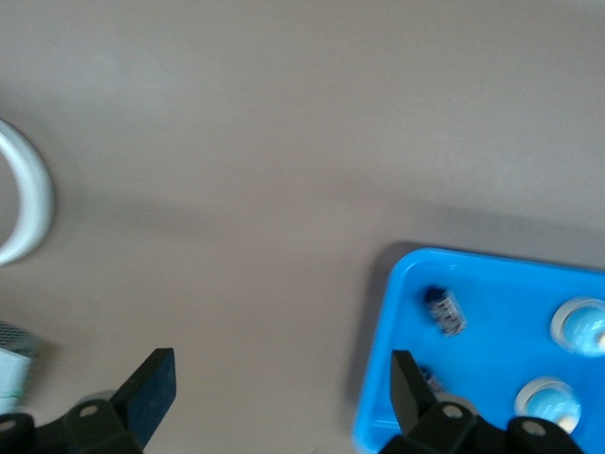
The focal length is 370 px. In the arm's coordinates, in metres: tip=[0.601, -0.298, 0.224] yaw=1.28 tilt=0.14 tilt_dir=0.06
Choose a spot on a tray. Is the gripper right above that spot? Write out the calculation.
Tray: at (502, 285)
Spot straight below the gripper: (285, 242)
Offset right in the image ≈ 0.244 m
Offset up in the image ≈ -0.056 m
Image right, in the arm's axes = (cos(yaw), sin(yaw)) = (cos(1.28), sin(1.28)) = (0.287, 0.958)
Image up, in the arm's axes = (-sin(yaw), cos(yaw)) = (-0.958, 0.287)
Move = offset right * image right + offset up * image up = 0.244 * (0.287, 0.958) + (-0.056) * (-0.958, 0.287) = (0.124, 0.218) m
New position = tip + move = (0.601, -0.298) + (0.124, 0.218) = (0.725, -0.080) m
Length of the move = sqrt(0.124^2 + 0.218^2) = 0.251 m
Lined up (within 0.02 m)? 0.251 >= 0.02, so no
